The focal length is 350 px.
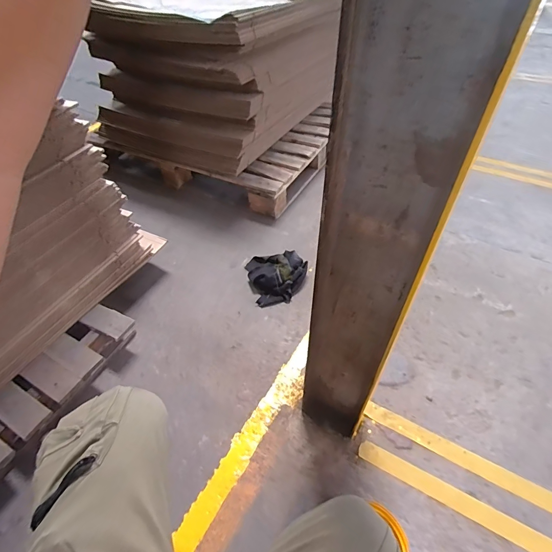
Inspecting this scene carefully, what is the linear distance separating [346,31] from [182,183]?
1523 mm

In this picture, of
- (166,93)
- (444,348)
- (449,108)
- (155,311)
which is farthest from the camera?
(166,93)

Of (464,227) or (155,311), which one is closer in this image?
(155,311)

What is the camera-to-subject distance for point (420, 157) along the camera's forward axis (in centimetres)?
38.8

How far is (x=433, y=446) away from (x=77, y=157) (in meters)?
1.216

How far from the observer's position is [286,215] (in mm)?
1540

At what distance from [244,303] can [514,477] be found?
34.41 inches

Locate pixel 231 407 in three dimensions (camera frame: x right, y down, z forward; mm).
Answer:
(-124, 368, 967)

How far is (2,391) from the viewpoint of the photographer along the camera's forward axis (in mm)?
880

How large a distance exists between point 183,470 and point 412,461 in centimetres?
57.5

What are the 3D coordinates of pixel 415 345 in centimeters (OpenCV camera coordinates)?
(44.0, 22.0, 108.9)

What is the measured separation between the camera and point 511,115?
214.6 centimetres

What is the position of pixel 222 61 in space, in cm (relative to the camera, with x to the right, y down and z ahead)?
(-20.6, -81.9, 132.2)

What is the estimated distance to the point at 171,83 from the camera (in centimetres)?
176.7

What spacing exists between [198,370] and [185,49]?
4.353ft

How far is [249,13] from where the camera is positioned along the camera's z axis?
1.196 m

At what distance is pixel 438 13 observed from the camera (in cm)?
30.4

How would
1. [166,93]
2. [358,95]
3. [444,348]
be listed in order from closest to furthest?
[358,95] → [444,348] → [166,93]

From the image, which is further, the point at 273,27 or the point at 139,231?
the point at 273,27

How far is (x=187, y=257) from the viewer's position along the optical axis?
1402 mm

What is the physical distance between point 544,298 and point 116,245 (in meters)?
1.457

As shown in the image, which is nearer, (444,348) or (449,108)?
(449,108)

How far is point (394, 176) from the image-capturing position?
420 millimetres
